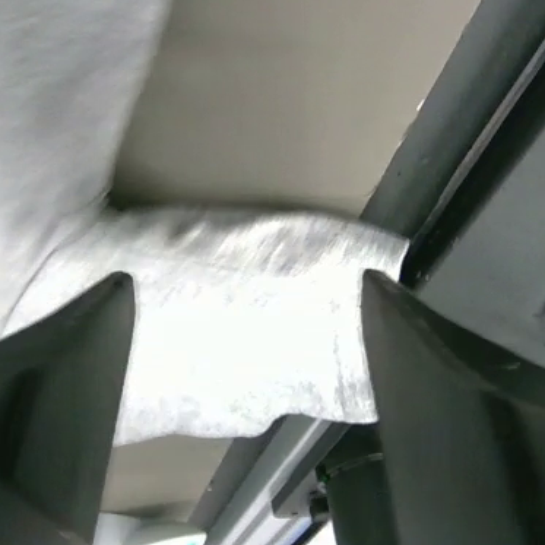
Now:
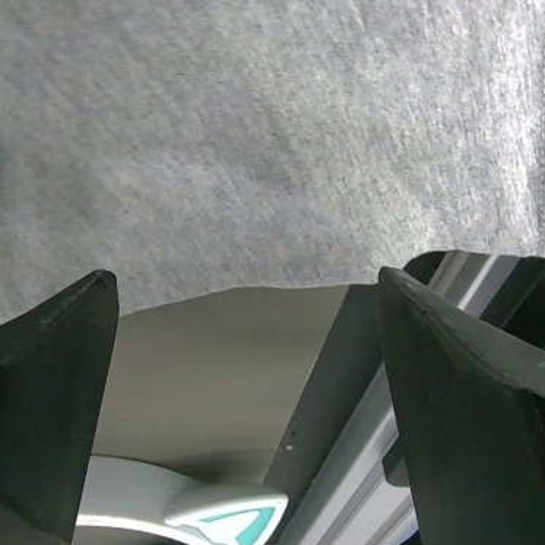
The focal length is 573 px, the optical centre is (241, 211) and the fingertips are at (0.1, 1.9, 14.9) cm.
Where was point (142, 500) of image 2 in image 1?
[107, 539]
